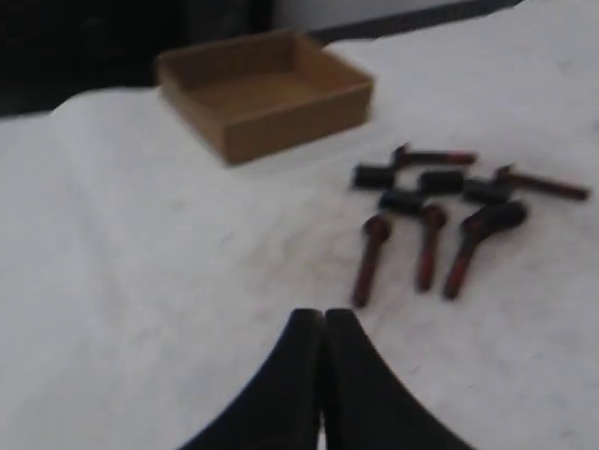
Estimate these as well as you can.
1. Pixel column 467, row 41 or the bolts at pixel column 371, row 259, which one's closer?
The bolts at pixel column 371, row 259 is nearer.
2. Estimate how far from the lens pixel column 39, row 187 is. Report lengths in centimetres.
Its depth is about 45.6cm.
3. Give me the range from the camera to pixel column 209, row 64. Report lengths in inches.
The camera is 21.9in from pixel column 209, row 64.
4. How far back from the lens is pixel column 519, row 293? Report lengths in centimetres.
It's about 36.5cm away.
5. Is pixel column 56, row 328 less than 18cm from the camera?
No
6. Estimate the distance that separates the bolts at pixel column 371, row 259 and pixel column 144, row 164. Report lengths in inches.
Roughly 9.7in.
